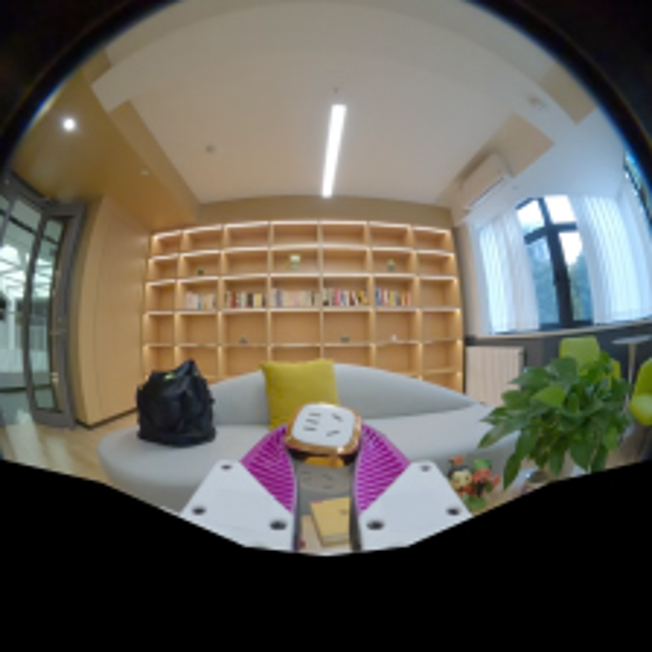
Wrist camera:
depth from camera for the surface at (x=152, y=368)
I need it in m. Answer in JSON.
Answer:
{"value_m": 2.516}
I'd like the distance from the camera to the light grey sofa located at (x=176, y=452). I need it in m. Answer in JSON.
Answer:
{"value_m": 0.758}
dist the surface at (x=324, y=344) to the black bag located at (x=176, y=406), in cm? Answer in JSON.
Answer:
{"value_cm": 199.8}
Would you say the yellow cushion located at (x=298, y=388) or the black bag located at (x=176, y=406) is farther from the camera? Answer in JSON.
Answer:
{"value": "yellow cushion"}
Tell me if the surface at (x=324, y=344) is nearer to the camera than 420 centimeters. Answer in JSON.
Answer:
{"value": true}
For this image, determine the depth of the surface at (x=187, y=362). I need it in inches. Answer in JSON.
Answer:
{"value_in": 43.1}
